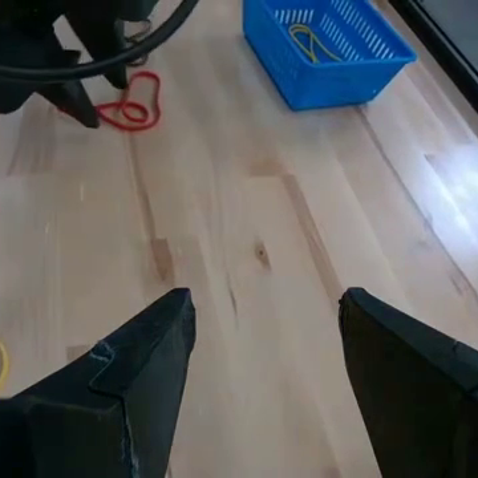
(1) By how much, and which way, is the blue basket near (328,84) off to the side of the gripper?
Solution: 69 millimeters to the right
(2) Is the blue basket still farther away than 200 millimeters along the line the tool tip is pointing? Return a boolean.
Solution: true
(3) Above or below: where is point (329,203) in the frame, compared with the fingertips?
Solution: above
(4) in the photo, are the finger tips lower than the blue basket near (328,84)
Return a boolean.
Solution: true
